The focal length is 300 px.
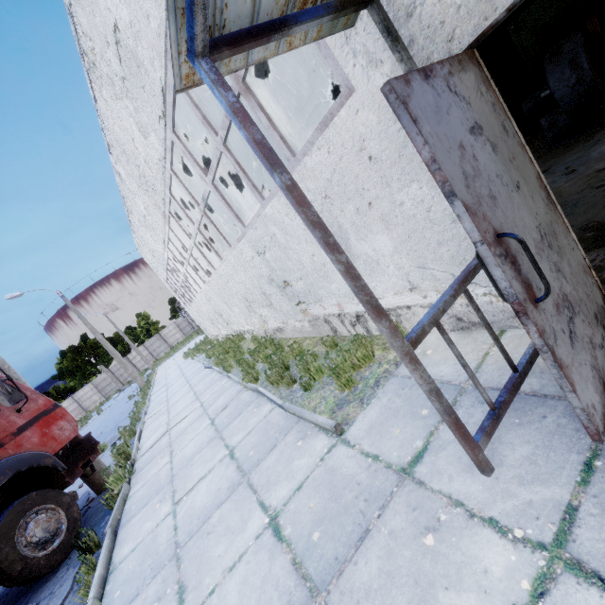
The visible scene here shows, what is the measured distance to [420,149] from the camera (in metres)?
1.38

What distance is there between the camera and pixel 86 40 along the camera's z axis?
5898 mm

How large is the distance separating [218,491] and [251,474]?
1.87ft

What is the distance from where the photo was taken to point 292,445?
12.3 feet

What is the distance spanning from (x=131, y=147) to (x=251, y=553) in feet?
30.1

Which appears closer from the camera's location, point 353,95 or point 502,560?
point 502,560

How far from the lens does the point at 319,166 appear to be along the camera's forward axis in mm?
3529

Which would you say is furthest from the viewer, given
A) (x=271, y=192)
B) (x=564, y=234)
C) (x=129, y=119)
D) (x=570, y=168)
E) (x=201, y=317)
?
(x=201, y=317)

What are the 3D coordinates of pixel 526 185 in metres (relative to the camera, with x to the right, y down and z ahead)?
(1.40, -0.73, 1.90)

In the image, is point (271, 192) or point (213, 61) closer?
point (213, 61)

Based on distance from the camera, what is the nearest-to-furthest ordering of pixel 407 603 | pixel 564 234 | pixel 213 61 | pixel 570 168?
pixel 213 61 → pixel 407 603 → pixel 564 234 → pixel 570 168

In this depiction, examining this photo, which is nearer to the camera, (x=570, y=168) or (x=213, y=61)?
(x=213, y=61)

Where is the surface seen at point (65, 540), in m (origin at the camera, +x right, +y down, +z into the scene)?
(-4.07, 4.08, 5.20)

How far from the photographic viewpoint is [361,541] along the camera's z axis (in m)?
2.15

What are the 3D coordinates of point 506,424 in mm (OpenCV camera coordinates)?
(1486, 893, 2207)

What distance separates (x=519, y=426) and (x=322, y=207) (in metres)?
3.06

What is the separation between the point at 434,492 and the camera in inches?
83.4

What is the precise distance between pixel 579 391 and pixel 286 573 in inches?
93.2

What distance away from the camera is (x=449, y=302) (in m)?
2.00

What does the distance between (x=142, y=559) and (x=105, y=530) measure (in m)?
1.61

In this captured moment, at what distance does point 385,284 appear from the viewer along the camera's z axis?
400 centimetres

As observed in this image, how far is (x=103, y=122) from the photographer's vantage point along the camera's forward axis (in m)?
8.36

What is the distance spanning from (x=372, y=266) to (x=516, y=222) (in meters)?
2.28
